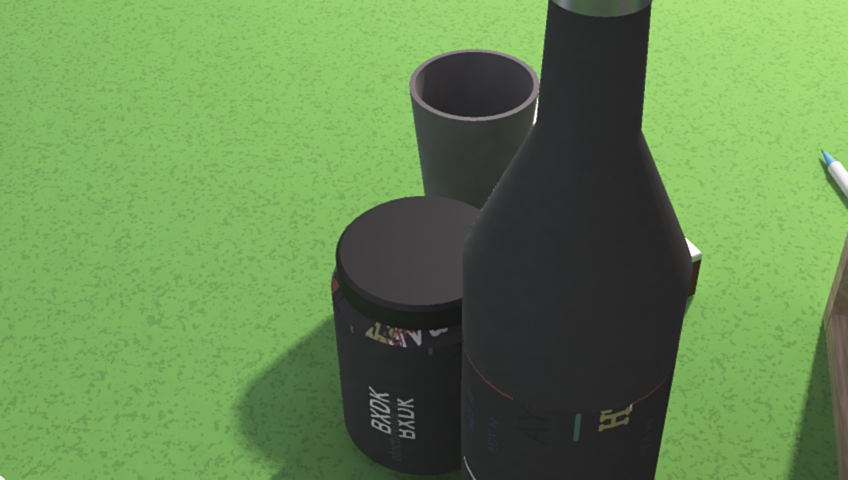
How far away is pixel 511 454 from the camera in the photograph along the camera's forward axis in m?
0.396

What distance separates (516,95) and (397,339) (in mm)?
195

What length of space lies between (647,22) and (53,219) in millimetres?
477

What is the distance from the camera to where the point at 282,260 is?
65.7cm

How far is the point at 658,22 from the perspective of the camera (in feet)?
2.794

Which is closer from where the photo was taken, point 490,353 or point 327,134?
point 490,353

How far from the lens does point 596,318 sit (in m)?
0.346

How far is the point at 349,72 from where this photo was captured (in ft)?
2.649

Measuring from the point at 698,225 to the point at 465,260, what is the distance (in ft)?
1.100

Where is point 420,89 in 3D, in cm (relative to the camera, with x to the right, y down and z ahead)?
(-0.2, -8.1, 60.5)

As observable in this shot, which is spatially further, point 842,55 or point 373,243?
point 842,55

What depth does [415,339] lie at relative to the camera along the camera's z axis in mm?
475

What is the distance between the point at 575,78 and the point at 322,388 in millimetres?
307

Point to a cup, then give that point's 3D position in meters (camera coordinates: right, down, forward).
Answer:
(470, 143), at (0.024, -0.049, 0.576)

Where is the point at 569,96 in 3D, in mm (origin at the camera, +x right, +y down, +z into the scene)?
(41, -41, 320)

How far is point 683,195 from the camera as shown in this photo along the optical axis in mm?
695

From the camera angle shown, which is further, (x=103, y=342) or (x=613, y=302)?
(x=103, y=342)

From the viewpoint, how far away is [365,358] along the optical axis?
1.612ft
